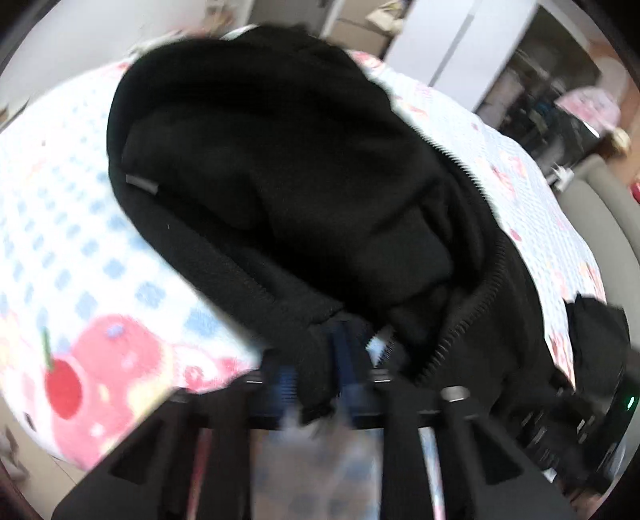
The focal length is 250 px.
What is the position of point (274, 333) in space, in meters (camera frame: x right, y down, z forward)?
(-0.019, 0.031, 0.109)

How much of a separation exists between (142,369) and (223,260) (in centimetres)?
7.3

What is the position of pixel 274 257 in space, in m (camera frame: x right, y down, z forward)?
(-0.022, -0.005, 0.132)

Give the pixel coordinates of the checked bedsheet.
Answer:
[72, 256]

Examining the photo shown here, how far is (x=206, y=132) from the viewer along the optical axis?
0.107 meters

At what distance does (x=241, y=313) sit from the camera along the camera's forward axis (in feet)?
0.377

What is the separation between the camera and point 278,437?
0.327 feet

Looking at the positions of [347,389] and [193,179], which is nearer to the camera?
[347,389]

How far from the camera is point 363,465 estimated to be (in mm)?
100

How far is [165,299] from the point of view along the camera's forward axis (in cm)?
11.6

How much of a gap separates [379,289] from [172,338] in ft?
0.361

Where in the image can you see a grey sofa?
[608,240]

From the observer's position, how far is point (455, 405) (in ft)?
0.201

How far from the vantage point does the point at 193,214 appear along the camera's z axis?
134mm

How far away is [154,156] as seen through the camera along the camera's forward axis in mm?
111

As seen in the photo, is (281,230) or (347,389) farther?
(281,230)

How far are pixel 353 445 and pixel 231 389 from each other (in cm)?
8.1

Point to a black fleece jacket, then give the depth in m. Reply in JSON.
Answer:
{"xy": [288, 180], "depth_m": 0.110}

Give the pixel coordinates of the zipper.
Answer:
[468, 312]

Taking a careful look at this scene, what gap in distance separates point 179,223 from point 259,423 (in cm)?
11.9
